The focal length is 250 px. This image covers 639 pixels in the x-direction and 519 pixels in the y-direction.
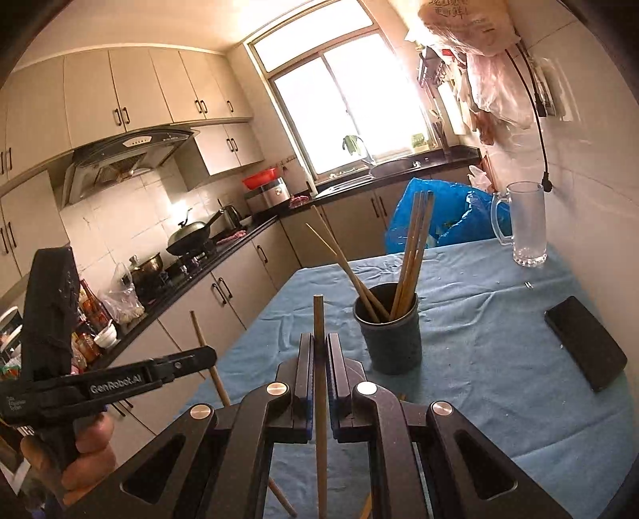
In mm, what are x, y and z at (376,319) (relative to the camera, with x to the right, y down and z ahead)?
(80, 57, 310)

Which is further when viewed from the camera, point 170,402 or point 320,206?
point 320,206

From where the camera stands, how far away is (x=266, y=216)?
5.865 feet

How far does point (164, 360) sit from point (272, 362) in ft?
0.997

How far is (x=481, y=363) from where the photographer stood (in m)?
0.248

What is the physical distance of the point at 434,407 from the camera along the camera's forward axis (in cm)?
6.6

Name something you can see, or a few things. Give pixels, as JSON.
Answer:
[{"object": "black phone", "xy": [585, 343]}, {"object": "glass mug", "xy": [525, 224]}]

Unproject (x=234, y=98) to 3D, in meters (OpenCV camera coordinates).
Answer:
(-0.722, -1.598, 1.681)

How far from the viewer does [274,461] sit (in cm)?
23.9

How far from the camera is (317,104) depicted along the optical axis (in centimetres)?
177.0

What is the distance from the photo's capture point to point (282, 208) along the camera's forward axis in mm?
1785

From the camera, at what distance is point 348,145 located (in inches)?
64.07

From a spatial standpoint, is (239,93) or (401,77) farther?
(239,93)

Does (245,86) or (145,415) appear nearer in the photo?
(145,415)

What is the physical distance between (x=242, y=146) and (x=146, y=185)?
896 mm

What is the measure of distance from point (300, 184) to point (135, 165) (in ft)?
4.685

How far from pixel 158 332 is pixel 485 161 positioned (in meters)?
1.788

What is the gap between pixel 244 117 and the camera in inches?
70.56
